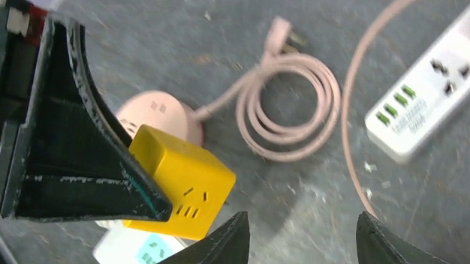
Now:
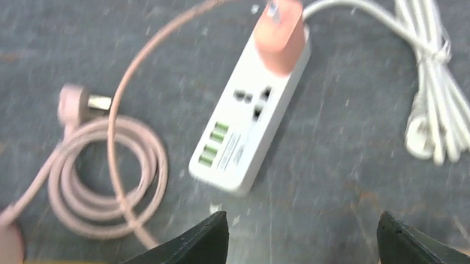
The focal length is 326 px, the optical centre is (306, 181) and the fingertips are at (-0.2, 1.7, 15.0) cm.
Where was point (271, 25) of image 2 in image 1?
out of view
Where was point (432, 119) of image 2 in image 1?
out of view
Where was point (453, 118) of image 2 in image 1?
out of view
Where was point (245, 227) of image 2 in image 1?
[393, 193]
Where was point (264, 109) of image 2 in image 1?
[458, 87]
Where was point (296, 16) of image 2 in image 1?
out of view
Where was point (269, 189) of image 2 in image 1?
[429, 166]
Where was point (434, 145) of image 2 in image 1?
out of view
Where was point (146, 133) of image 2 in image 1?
[328, 78]
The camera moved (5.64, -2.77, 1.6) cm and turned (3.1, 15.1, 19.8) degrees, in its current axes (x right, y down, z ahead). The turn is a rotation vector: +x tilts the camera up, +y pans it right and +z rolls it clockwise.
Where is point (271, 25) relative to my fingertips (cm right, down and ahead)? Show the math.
In image 1: out of view, so can't triangulate
Depth by eye ~ 23.5 cm
Right of the camera = (x - centre x) * depth / focal length = (271 - 306) * 23.5 / 326 = -2.5 cm
Down from the camera = (y - centre y) * depth / focal length = (25 - 181) * 23.5 / 326 = -11.2 cm
Offset = (right, down, depth) - fingertips = (-2.5, -11.2, 23.5) - (-0.2, 1.7, 15.0) = (-2.3, -12.9, 8.5) cm
Between the fingers? no
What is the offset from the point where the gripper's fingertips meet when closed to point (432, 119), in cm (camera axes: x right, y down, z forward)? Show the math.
In image 1: out of view, so can't triangulate
Depth by eye ~ 25.8 cm
Right of the camera = (x - centre x) * depth / focal length = (432 - 306) * 25.8 / 326 = 10.0 cm
Down from the camera = (y - centre y) * depth / focal length = (119 - 181) * 25.8 / 326 = -4.9 cm
Offset = (right, down, depth) - fingertips = (10.0, -4.9, 25.8) - (-0.2, 1.7, 15.0) = (10.2, -6.6, 10.8) cm
Between the fingers? no
